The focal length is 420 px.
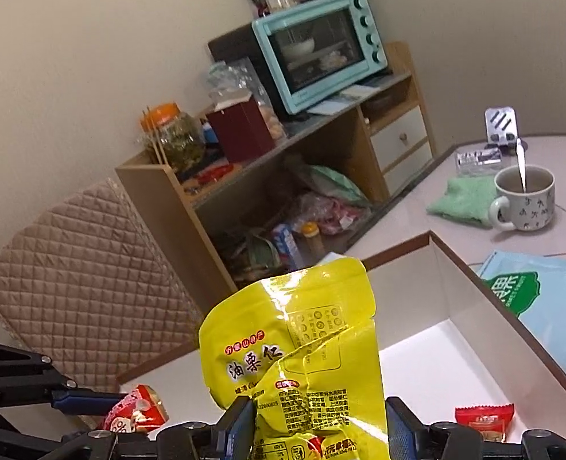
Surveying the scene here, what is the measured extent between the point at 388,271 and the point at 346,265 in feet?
0.79

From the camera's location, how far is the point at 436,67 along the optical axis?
127.0cm

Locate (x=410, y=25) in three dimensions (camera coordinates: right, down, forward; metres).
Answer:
(0.390, -0.678, 1.238)

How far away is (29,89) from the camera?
1.01 metres

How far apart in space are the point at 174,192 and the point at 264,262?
36.8 centimetres

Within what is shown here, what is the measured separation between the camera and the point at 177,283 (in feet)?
3.60

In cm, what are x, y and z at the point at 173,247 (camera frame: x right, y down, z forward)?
(-29.5, 4.2, 113.1)

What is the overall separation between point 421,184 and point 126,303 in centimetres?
74.0

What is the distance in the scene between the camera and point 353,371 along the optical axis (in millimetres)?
134

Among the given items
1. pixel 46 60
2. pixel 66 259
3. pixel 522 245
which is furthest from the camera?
pixel 46 60

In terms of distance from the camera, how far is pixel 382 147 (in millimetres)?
1298

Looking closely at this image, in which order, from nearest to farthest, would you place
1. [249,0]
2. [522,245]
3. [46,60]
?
[522,245] → [46,60] → [249,0]

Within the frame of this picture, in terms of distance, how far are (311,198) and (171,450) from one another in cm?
123.3

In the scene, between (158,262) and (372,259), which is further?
(158,262)

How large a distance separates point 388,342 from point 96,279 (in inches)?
30.72

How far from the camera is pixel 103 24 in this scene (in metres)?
1.10

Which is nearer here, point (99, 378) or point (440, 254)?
point (440, 254)

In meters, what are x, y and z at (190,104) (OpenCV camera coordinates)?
(-0.293, -0.401, 1.301)

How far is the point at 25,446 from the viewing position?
7.20 inches

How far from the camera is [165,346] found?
1.08 metres

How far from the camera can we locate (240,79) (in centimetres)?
109.6

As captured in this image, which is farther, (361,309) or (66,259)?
(66,259)

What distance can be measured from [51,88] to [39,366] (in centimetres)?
106.2
